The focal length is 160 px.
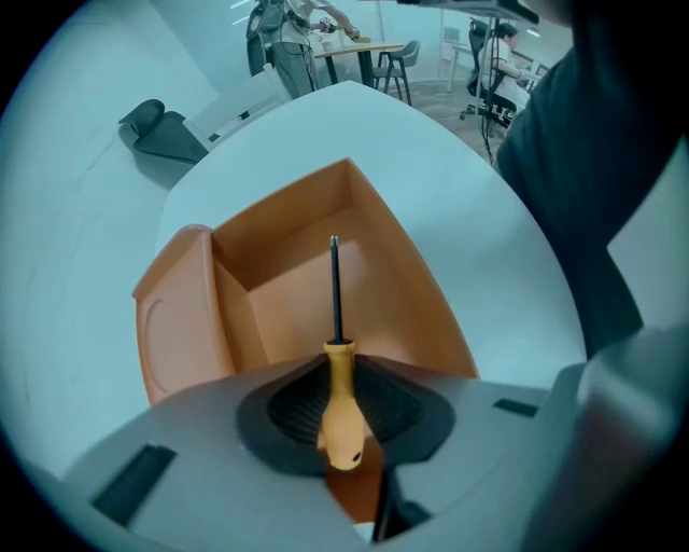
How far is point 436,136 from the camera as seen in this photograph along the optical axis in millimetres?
169

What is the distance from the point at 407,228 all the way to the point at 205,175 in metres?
0.424

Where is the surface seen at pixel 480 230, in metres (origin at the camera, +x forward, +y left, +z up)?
(0.129, -0.135, 0.046)

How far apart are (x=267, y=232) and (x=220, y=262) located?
0.171 ft

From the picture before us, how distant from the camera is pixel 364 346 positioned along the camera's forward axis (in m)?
0.124

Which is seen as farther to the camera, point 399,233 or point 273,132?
point 273,132

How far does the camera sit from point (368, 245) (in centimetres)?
13.6

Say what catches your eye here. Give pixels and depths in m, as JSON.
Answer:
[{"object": "screwdriver", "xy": [342, 408], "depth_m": 0.093}, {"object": "box", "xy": [290, 286], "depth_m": 0.141}]

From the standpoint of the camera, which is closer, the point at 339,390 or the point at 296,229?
the point at 339,390

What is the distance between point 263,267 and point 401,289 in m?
0.128

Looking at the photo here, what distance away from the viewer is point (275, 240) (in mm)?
146

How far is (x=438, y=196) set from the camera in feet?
0.483

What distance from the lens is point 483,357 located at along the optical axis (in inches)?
4.08

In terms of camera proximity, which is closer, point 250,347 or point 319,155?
point 250,347

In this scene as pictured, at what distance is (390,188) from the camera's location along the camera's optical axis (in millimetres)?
161

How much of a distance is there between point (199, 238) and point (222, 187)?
211mm

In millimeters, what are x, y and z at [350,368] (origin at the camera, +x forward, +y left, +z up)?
(98, -5, -60)

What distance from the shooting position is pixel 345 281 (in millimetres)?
134
